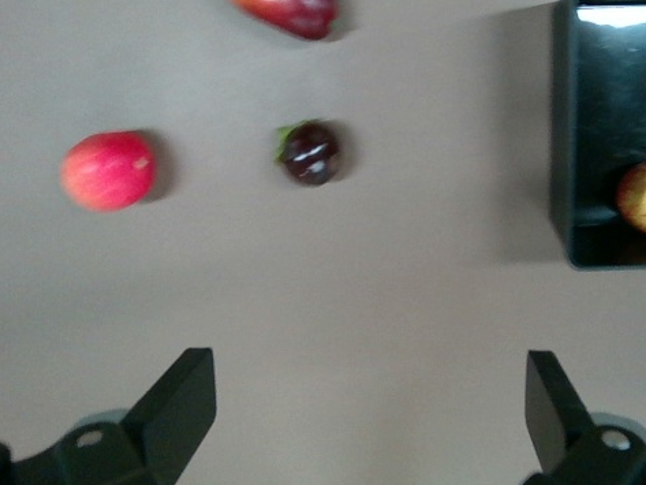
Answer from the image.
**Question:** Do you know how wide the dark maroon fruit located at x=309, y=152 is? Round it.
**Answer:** About 6 centimeters, judging by the image.

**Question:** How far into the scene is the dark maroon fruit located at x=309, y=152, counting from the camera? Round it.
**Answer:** Estimated at 48 centimeters.

